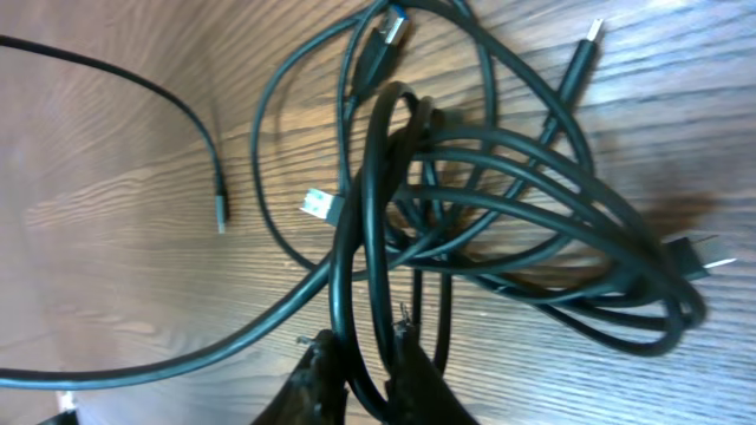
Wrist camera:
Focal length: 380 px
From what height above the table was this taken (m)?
around 0.158 meters
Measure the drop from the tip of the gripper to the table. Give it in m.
around 0.090 meters
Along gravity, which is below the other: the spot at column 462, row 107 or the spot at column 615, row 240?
the spot at column 462, row 107
